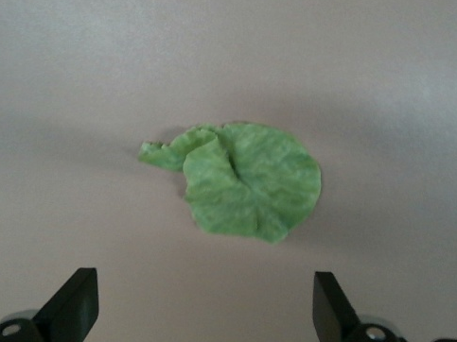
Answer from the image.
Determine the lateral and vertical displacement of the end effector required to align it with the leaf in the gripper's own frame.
2.9 centimeters right and 2.7 centimeters up in the gripper frame.
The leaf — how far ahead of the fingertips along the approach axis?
About 14.7 centimeters along the axis.
